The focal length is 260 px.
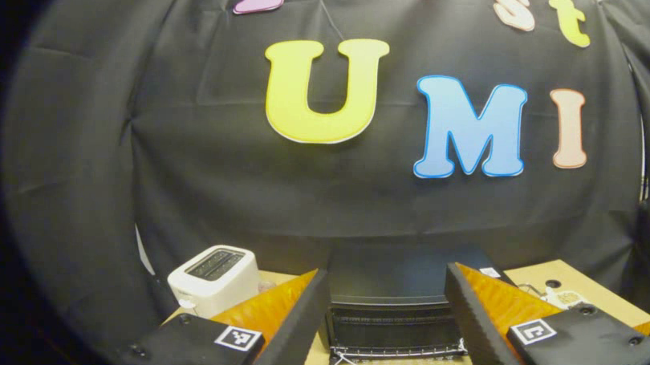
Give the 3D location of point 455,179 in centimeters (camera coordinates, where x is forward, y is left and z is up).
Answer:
(63.4, -35.2, 0.5)

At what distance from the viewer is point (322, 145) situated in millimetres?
671

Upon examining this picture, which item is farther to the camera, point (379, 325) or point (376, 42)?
point (376, 42)

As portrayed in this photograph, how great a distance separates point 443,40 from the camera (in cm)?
57.2

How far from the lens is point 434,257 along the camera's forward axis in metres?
0.487

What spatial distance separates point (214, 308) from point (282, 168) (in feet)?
1.451

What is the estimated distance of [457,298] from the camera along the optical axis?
0.107m

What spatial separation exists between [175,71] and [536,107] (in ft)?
3.886

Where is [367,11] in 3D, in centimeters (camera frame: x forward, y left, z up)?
(59.6, -9.7, 57.2)

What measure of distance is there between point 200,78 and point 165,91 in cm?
15.3

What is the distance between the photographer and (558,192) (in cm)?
57.6

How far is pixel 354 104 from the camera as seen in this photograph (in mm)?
633

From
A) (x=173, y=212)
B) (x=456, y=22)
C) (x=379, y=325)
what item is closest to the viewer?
(x=379, y=325)

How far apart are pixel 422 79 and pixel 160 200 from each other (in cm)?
94.2

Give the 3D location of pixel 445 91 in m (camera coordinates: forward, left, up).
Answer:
(0.595, -0.319, 0.281)

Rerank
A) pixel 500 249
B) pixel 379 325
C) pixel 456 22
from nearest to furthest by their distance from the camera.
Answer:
pixel 379 325
pixel 456 22
pixel 500 249

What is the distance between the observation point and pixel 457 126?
2.000 ft

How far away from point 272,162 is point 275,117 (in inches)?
5.42

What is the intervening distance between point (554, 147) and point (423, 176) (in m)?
0.465

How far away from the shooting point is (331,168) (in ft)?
2.226

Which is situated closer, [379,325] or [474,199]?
[379,325]

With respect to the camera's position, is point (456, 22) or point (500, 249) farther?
point (500, 249)

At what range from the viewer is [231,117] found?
27.09 inches
